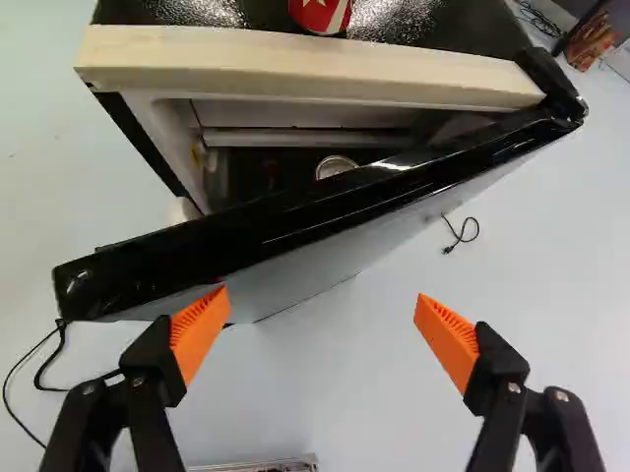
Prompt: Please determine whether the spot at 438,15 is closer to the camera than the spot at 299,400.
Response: yes

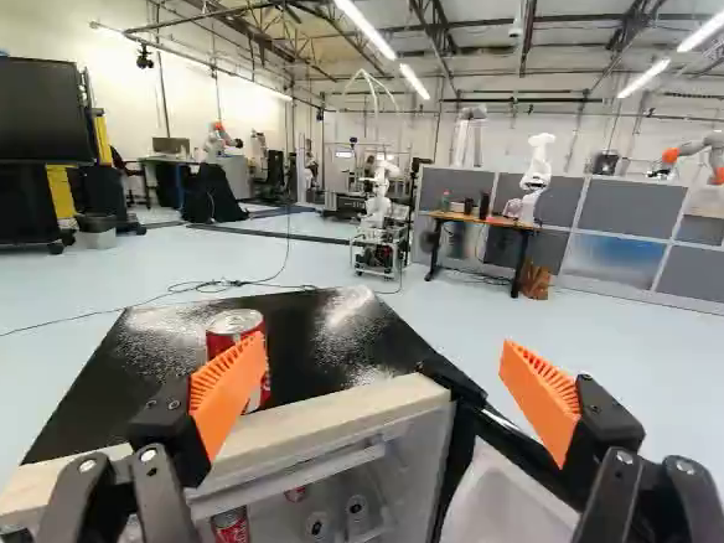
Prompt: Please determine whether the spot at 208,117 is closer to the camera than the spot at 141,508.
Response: no

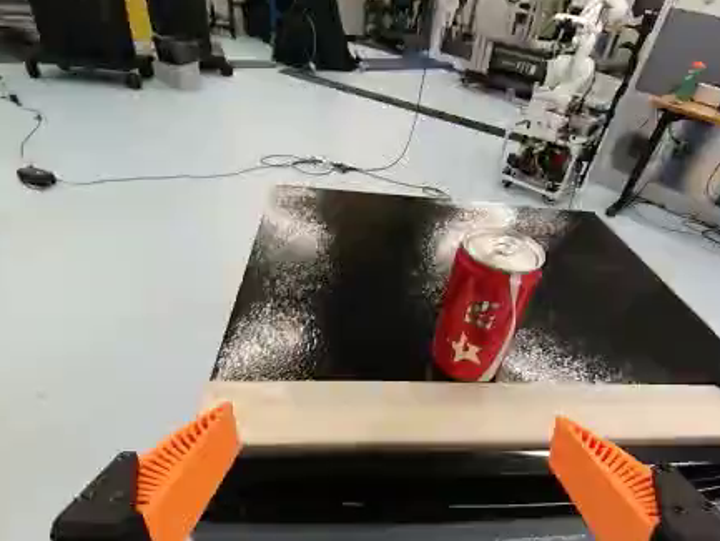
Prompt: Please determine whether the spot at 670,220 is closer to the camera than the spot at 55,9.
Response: yes

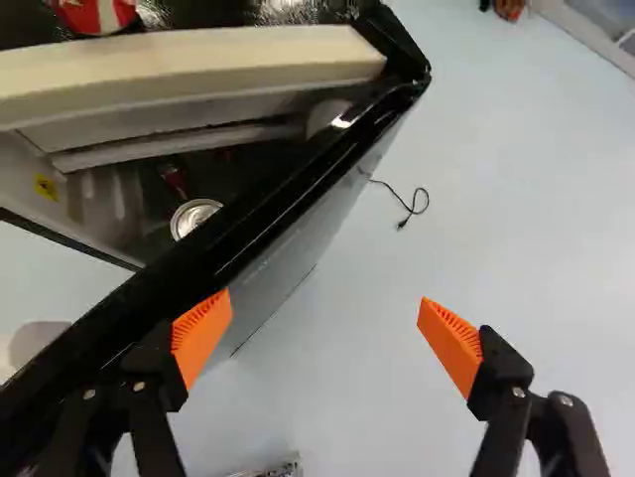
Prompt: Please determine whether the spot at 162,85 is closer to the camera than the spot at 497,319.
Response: yes

